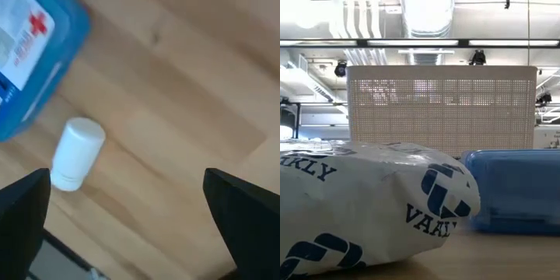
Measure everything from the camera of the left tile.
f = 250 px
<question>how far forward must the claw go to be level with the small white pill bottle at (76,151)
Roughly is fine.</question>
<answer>12 centimetres</answer>
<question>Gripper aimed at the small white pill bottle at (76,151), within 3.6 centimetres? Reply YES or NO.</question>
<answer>NO</answer>
